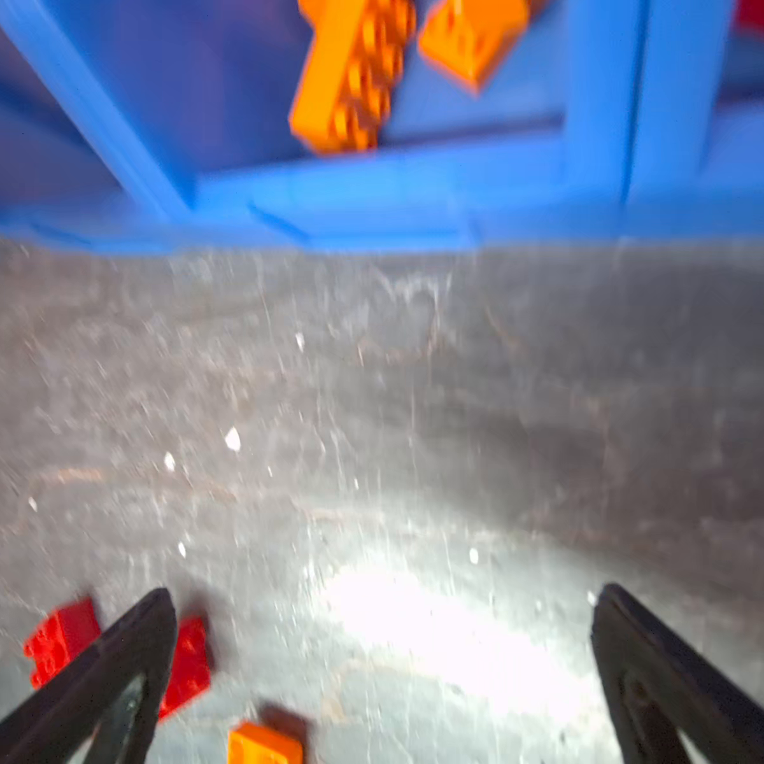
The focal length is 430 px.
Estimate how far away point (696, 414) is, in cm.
12.9
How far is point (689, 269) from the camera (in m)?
0.133
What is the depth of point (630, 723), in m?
0.081
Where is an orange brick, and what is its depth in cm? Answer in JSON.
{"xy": [362, 30], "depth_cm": 16.0}
